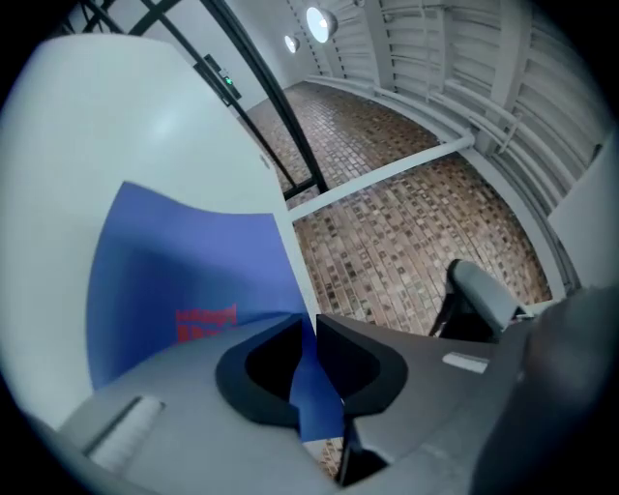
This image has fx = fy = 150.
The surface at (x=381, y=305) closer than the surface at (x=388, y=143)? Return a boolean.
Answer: True
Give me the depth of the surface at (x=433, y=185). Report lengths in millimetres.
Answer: Around 940mm.
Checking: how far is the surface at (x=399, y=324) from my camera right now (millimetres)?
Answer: Around 754mm.
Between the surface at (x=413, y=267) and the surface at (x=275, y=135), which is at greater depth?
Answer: The surface at (x=275, y=135).
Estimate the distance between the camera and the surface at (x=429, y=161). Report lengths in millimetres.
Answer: Around 1008mm.
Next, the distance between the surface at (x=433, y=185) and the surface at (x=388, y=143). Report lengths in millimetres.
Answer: Around 674mm.
